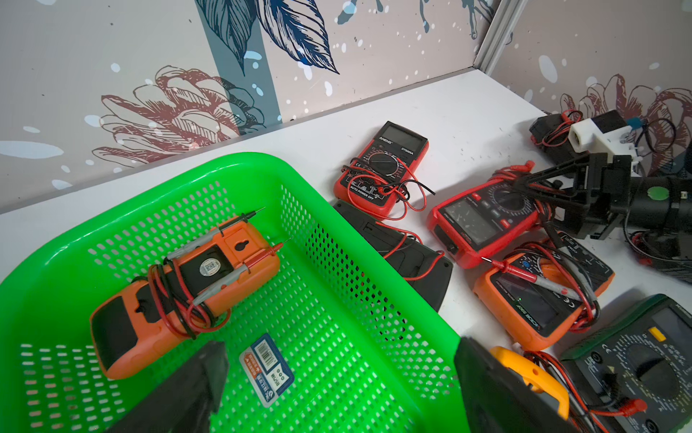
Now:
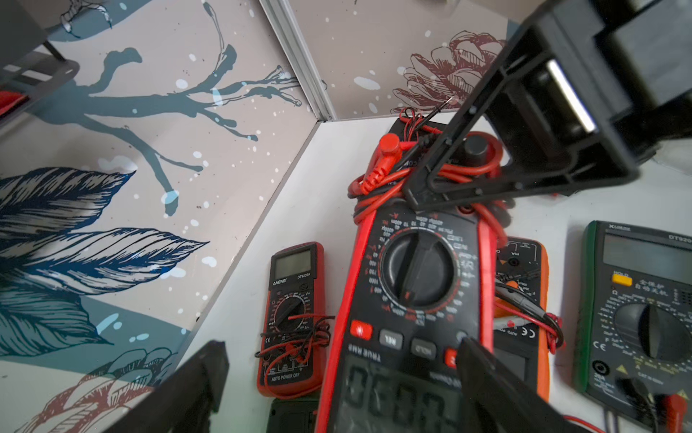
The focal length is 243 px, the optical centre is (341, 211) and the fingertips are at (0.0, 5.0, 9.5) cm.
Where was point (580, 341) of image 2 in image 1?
[592, 338]
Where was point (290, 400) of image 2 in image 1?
[357, 208]
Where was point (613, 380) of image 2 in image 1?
[600, 368]
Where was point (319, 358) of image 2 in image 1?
[393, 200]
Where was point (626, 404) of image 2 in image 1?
[598, 383]
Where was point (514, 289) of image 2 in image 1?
[584, 272]
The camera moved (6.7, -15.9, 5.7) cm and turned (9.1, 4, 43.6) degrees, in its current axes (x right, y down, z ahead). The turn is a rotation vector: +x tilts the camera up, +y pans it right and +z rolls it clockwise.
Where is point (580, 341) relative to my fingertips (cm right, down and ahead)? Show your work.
In image 1: (592, 338)
Lens distortion: small
Corrected for the turn = (592, 338) rotated by (-9.1, -4, -43.6) degrees = (596, 173)
Shift in y = 173 − 341 = -168 px
Pixels from centre = 173 − 211 = -38 px
Depth = (focal length × move down − pixels from centre × move ahead) ÷ shift = (243 × (-15.9) − (-38) × 5.7) ÷ (-168) = (-3863.7 − (-216.6)) ÷ (-168) = -3647.1 ÷ (-168) = 21.7 cm
Right of the camera ≈ 21.4 cm
Down from the camera ≈ 10.9 cm
From the fingertips = (right, down, depth) − fingertips = (21.4, 10.9, 21.7) − (0.0, 5.0, 9.5) = (21.4, 5.9, 12.2) cm
Between the fingers? no
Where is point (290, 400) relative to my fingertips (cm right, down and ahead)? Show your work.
In image 1: (357, 208)
Lens distortion: small, but non-square pixels can throw off triangulation
Estimated depth ≈ 27.4 cm
Right of the camera ≈ -5.7 cm
Down from the camera ≈ 19.9 cm
From the fingertips = (right, down, depth) − fingertips = (-5.7, 19.9, 27.4) − (0.0, 5.0, 9.5) = (-5.7, 14.9, 17.9) cm
Between the fingers? no
